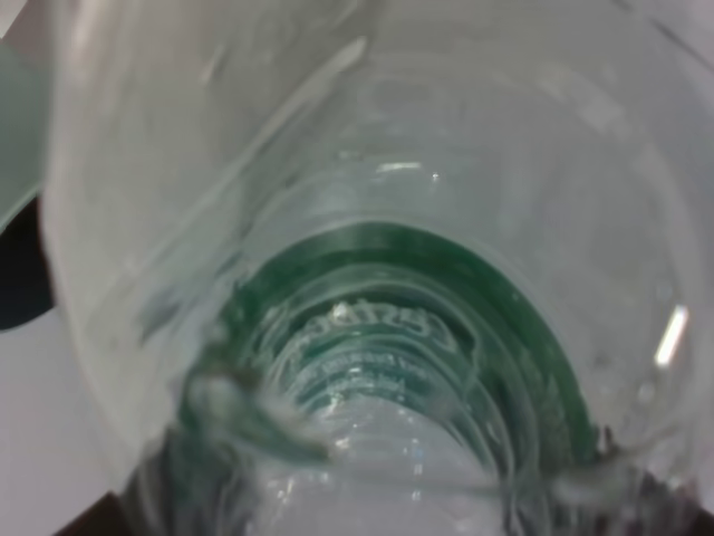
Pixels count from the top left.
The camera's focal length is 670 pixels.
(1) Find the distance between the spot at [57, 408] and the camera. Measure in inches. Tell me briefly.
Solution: 12.9 inches from the camera.
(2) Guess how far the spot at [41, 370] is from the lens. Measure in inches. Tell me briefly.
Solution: About 13.0 inches from the camera.
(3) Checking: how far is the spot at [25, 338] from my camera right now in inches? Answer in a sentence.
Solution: I'd estimate 13.0 inches.
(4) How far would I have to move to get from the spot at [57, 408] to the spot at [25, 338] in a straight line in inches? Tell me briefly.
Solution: Around 1.5 inches.
